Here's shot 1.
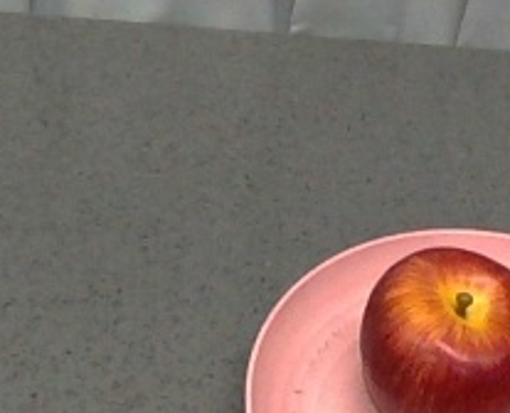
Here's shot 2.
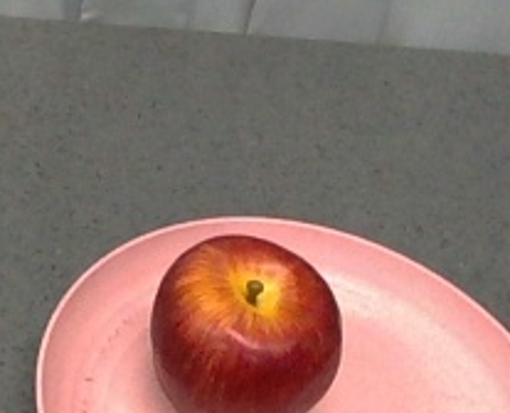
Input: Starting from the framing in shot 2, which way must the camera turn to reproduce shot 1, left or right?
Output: Left
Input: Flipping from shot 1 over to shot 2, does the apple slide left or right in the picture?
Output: Left
